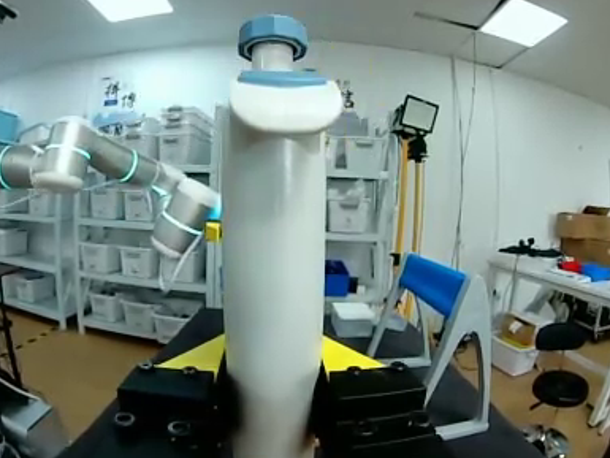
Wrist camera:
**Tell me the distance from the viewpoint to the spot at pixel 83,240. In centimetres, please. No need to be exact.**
Roughly 259 centimetres from the viewpoint.

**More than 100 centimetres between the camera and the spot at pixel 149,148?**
yes

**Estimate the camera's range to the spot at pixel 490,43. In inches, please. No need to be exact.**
92 inches from the camera.

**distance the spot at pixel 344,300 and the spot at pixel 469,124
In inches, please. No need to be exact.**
About 79 inches.

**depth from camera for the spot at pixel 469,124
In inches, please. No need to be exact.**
The camera is 109 inches from the spot at pixel 469,124.

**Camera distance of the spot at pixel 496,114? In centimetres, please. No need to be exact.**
The depth is 278 centimetres.

